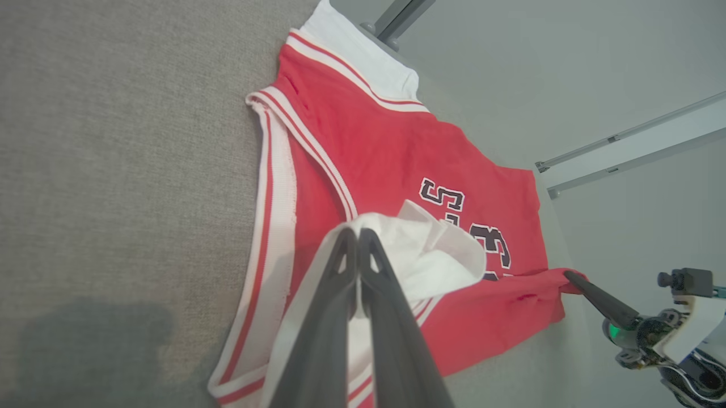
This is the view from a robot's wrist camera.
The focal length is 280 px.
Question: Find the depth of the red jersey at x=368, y=142. (Unit: inches) Answer in a sentence.
Answer: The camera is 8.7 inches from the red jersey at x=368, y=142.

Question: How much deeper does the spot at x=598, y=131 sit in the image than the spot at x=93, y=230? (Unit: inches) Tell me briefly.
Answer: Approximately 35.6 inches.

Question: How far away does the spot at x=184, y=356 sit from the point where this was shot? (Unit: inches) Tell me briefly.
Answer: Approximately 4.4 inches.

Question: Depth to the spot at x=184, y=260, please. (Unit: inches) Tell me briefly.
Answer: Maybe 4.7 inches.

Question: Estimate how far from the lens the spot at x=134, y=263 is. (Unit: inches) Answer in a sentence.
Answer: I'd estimate 4.3 inches.

Question: From where the camera is, is the spot at x=641, y=65 the more distant one compared to the spot at x=502, y=368?
Answer: yes

